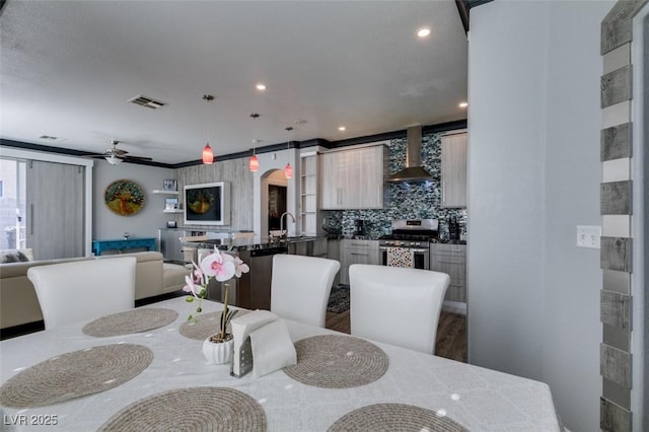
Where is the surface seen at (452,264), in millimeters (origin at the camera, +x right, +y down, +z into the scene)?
(1691, 635, 3854)

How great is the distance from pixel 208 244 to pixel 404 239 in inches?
105

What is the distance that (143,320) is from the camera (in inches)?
54.3

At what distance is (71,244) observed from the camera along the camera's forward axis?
19.5 ft

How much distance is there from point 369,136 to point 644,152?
3.96 m

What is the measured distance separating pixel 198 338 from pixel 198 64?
239 centimetres

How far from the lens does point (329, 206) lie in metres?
5.16

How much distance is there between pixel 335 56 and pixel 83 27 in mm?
1850

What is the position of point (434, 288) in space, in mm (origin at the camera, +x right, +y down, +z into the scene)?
(468, 308, 1243)

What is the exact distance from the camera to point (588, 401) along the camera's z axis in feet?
4.70

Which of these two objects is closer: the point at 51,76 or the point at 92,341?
the point at 92,341

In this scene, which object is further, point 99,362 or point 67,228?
point 67,228

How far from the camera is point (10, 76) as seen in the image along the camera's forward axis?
2789 millimetres

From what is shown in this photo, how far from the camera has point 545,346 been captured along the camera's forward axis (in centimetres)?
158

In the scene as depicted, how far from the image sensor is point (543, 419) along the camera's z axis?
71cm

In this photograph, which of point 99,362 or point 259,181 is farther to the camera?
point 259,181

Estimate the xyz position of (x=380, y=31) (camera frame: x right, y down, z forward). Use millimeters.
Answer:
(415, -1357, 2156)

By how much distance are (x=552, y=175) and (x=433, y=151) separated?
3052mm

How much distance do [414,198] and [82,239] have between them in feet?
22.0

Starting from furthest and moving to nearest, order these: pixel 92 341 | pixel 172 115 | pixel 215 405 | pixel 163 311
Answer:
pixel 172 115 > pixel 163 311 > pixel 92 341 > pixel 215 405

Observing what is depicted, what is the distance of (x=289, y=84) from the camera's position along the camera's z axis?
3.02 metres

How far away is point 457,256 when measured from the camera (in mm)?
3822

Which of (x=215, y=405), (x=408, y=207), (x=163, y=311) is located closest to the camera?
(x=215, y=405)
